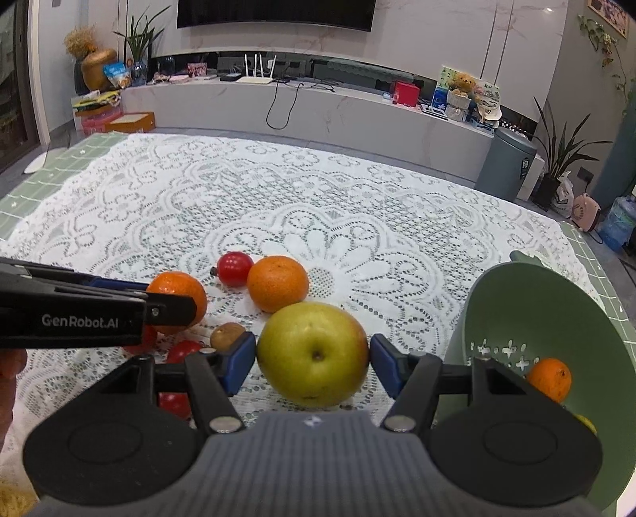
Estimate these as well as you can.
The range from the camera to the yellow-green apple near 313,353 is one hundred twenty-seven millimetres.
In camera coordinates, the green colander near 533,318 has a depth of two hundred thirteen millimetres.
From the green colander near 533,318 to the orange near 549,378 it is fifty-nine millimetres.
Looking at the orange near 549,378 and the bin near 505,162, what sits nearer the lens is the orange.
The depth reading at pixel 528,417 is forty-nine millimetres.
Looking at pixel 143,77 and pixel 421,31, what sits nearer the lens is pixel 421,31.
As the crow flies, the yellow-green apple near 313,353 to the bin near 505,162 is one thousand five hundred eighty millimetres.
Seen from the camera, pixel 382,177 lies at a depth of four hundred forty-five millimetres.
